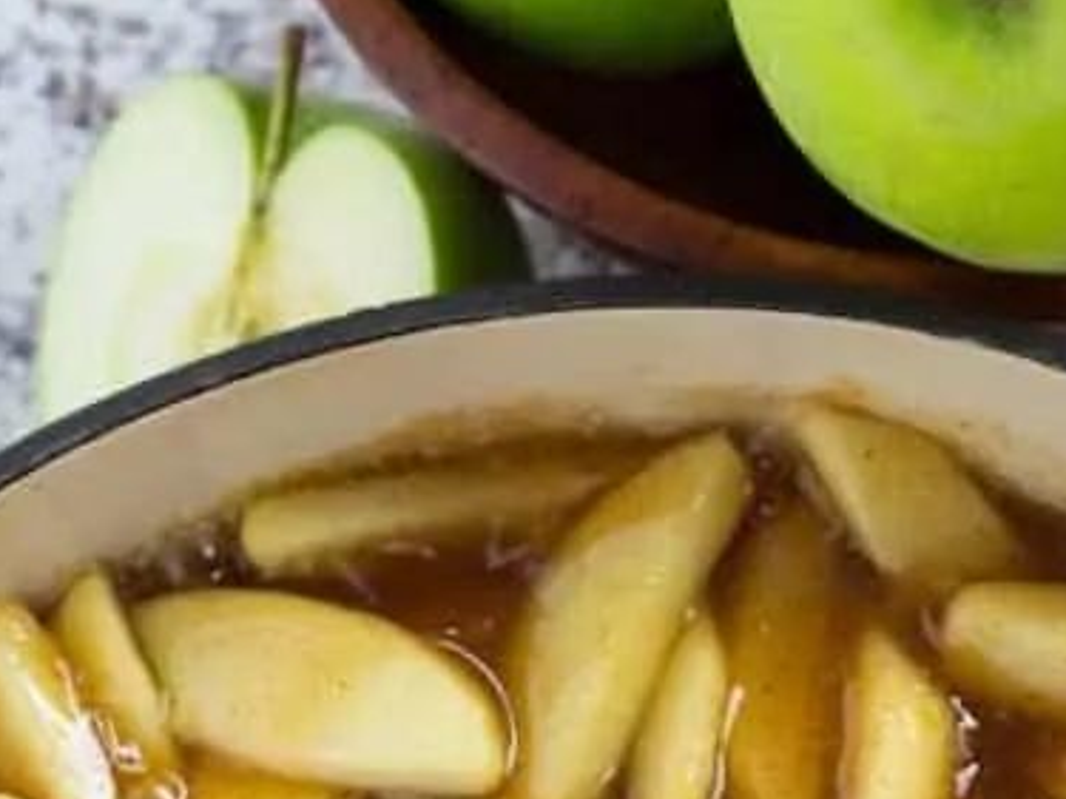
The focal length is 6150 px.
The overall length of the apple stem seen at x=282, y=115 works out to three centimetres.
